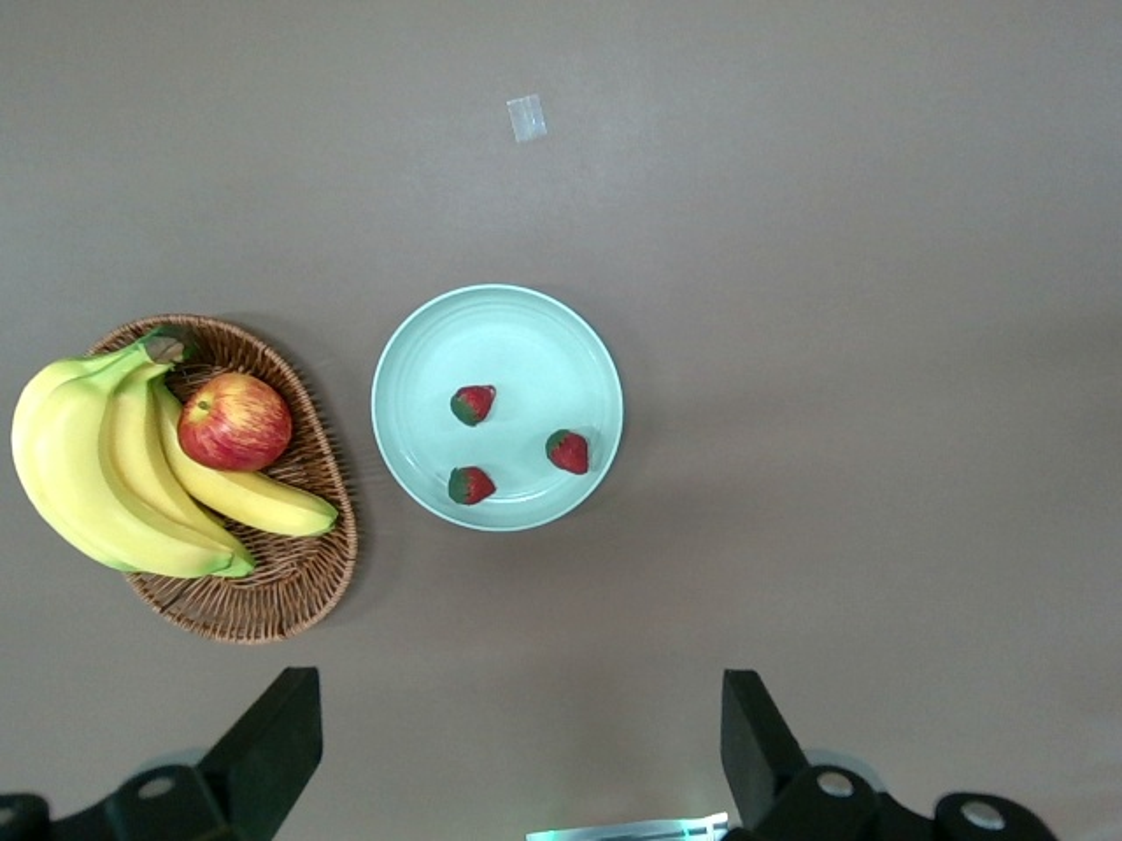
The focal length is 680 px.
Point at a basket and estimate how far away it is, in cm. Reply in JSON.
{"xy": [302, 577], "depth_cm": 58.1}
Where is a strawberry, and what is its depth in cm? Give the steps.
Pixel: (468, 486)
Endpoints: (449, 485), (493, 485)
Size in the image = 493 - 449 = 44 px
Actual size ≈ 3.5 cm
Distance = focal length * actual size / size in the image = 680 * 3.5 / 44 = 54.1 cm
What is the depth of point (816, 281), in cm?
53.1
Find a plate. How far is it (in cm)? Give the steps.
Pixel: (516, 340)
Endpoints: (372, 407), (623, 407)
Size in the image = 623 - 372 = 251 px
Actual size ≈ 19.8 cm
Distance = focal length * actual size / size in the image = 680 * 19.8 / 251 = 53.6 cm
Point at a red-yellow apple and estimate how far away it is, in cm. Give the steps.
Pixel: (235, 421)
Endpoints: (234, 374), (234, 470)
Size in the image = 470 - 374 = 96 px
Actual size ≈ 7.1 cm
Distance = focal length * actual size / size in the image = 680 * 7.1 / 96 = 50.3 cm
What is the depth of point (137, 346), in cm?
46.9
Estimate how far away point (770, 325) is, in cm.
54.0
